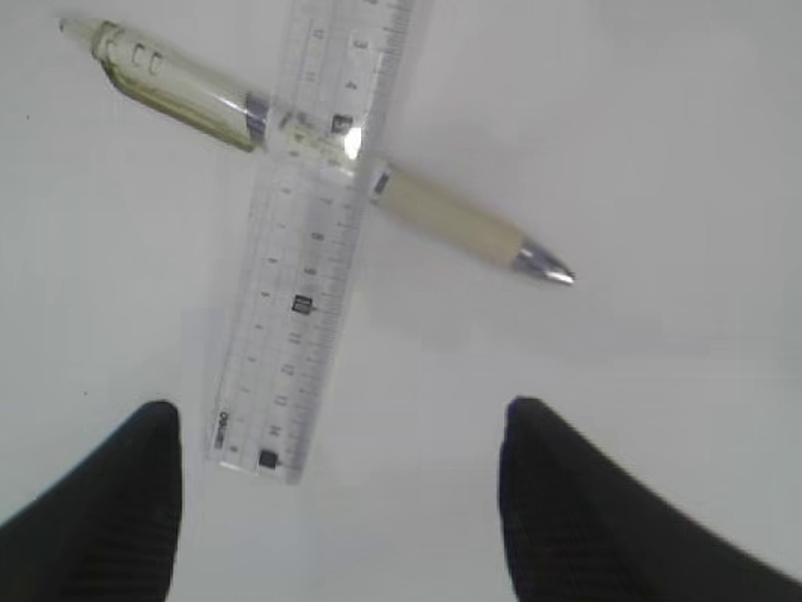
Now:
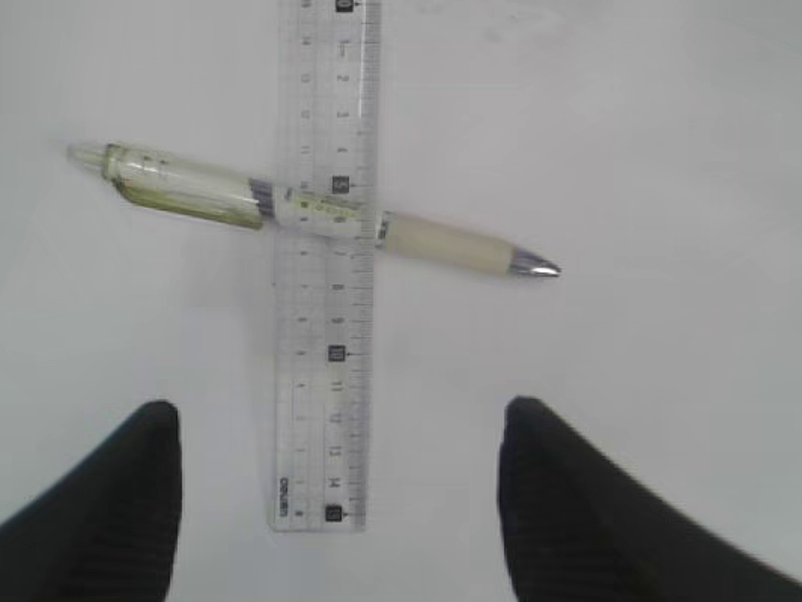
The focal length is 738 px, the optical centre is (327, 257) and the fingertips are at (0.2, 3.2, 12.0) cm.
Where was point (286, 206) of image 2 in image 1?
[278, 135]
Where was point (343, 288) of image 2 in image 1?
[322, 239]
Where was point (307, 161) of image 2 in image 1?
[310, 90]
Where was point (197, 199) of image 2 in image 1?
[187, 104]
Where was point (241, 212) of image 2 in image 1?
[231, 130]
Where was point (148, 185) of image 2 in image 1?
[137, 77]
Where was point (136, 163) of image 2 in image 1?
[128, 50]
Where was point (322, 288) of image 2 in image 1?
[300, 233]
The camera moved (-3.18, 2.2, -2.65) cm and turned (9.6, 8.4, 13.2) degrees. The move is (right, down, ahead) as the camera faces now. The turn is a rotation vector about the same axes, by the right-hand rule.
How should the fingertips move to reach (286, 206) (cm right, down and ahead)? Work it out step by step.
Match in image 1: (278, 135)
Lens distortion: small
With the camera's turn undone = (278, 135) rotated by (-9.6, -8.4, -13.2) degrees = (157, 285)
Parallax in x = 157 - 286 = -129 px
Pixels from centre = 157 - 327 = -170 px
Depth = (focal length * move right - pixels from centre * move ahead) / parallax = (738 * (-3.18) - (-170) * (-2.65)) / (-129) = (-2346.84 - 450.5) / (-129) = -2797.34 / (-129) = 21.7 cm
Right of the camera = (x - centre x) * depth / focal length = (286 - 327) * 21.7 / 738 = -1.2 cm
Down from the camera = (y - centre y) * depth / focal length = (206 - 257) * 21.7 / 738 = -1.5 cm
Offset = (right, down, depth) - fingertips = (-1.2, -1.5, 21.7) - (0.2, 3.2, 12.0) = (-1.4, -4.7, 9.7) cm
If I closed now, would that point be between the fingertips? no
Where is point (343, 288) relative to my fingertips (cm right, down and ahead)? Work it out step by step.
Match in image 1: (322, 239)
Lens distortion: small
With the camera's turn undone = (322, 239) rotated by (-9.6, -8.4, -13.2) degrees = (223, 377)
Parallax in x = 223 - 343 = -120 px
Pixels from centre = 223 - 327 = -104 px
Depth = (focal length * move right - pixels from centre * move ahead) / parallax = (738 * (-3.18) - (-104) * (-2.65)) / (-120) = (-2346.84 - 275.6) / (-120) = -2622.44 / (-120) = 21.9 cm
Right of the camera = (x - centre x) * depth / focal length = (343 - 327) * 21.9 / 738 = 0.5 cm
Down from the camera = (y - centre y) * depth / focal length = (288 - 257) * 21.9 / 738 = 0.9 cm
Offset = (right, down, depth) - fingertips = (0.5, 0.9, 21.9) - (0.2, 3.2, 12.0) = (0.3, -2.3, 9.9) cm
If I closed now, would that point be between the fingertips? no
